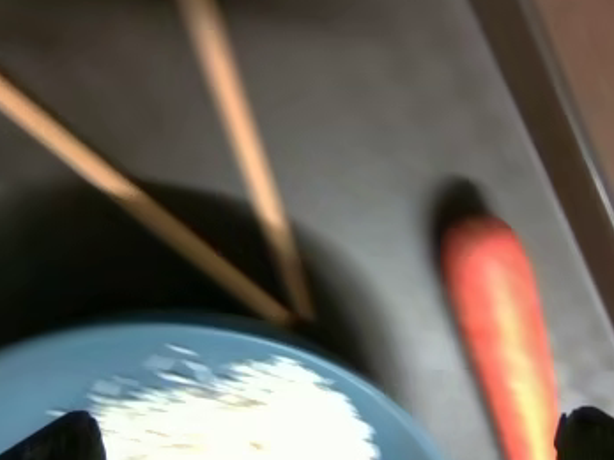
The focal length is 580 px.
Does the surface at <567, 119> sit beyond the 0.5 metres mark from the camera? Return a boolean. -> False
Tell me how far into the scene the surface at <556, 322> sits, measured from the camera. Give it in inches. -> 8.9 inches.
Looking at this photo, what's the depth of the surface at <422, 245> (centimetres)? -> 21.2 centimetres.
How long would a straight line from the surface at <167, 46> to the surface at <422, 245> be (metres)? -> 0.111 metres.
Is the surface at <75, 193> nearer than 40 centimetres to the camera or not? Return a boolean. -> True
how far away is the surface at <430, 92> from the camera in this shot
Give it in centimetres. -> 19.7 centimetres.
